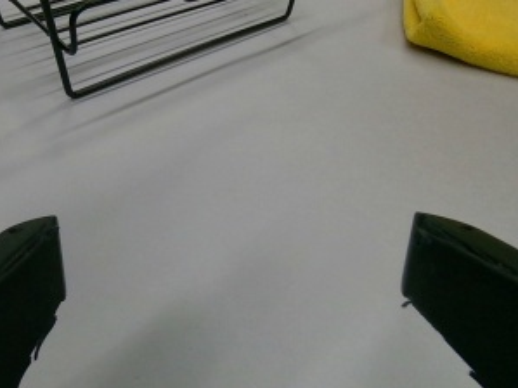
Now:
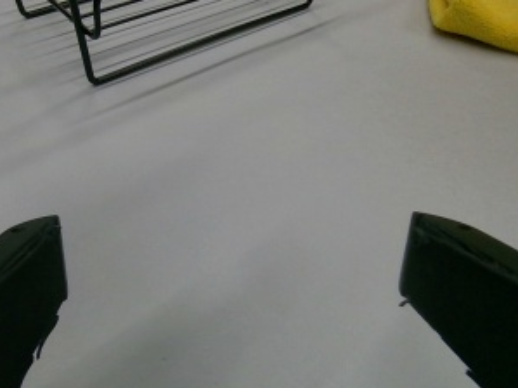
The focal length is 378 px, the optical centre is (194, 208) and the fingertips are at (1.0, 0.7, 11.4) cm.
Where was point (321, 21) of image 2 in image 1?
[299, 34]
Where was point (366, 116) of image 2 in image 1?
[342, 130]
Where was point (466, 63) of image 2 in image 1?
[437, 77]
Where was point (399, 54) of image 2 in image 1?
[374, 67]
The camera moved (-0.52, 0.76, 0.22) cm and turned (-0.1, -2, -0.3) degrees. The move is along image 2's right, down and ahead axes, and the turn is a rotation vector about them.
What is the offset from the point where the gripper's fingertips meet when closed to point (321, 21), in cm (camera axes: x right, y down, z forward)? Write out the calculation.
Same point in image 1: (299, 34)
Lens distortion: small
With the camera's turn undone = (299, 34) rotated by (0.1, 2, 0.3) degrees = (314, 32)
Disparity in y = 32 − 21 = 11 px
Pixels from centre = 32 − 208 = -176 px
Depth = (focal length × move down − pixels from centre × move ahead) ÷ disparity = (378 × 0.76 − (-176) × 0.22) ÷ 11 = (287.28 − (-38.72)) ÷ 11 = 326 ÷ 11 = 29.6 cm
Right of the camera ≈ 10.0 cm
Down from the camera ≈ -14.8 cm
From the fingertips = (right, down, depth) − fingertips = (10.0, -14.8, 29.6) − (1.0, 0.7, 11.4) = (9.0, -15.5, 18.2) cm
Between the fingers? no
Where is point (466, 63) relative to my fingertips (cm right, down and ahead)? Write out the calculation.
Same point in image 1: (437, 77)
Lens distortion: small, but the parallax is too slight for a reliable depth
Depth by eye ≈ 25.9 cm
Right of the camera ≈ 18.9 cm
Down from the camera ≈ -10.1 cm
From the fingertips = (right, down, depth) − fingertips = (18.9, -10.1, 25.9) − (1.0, 0.7, 11.4) = (17.9, -10.8, 14.5) cm
Between the fingers? no
